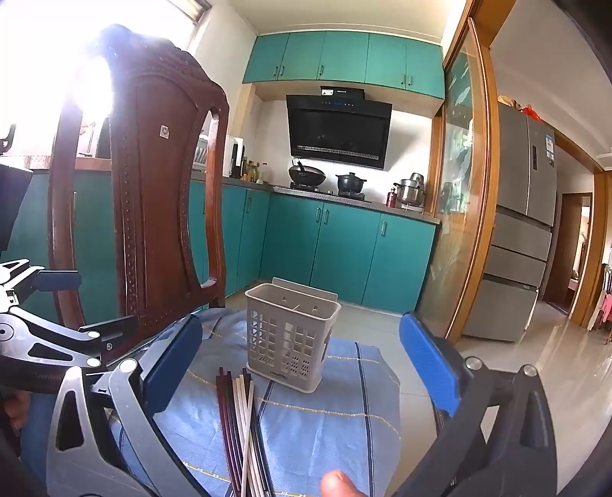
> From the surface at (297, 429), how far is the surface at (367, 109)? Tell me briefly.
They're about 1.95 m apart.
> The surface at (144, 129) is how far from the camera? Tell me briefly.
It's about 0.28 m away.
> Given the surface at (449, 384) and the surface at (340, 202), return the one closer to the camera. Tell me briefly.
Pretty sure it's the surface at (449, 384).
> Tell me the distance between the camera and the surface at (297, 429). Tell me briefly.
That's 0.26 m.
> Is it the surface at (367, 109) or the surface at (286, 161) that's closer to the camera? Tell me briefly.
I'd say the surface at (367, 109).
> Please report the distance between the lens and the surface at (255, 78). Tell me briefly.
About 1.68 m from the camera.
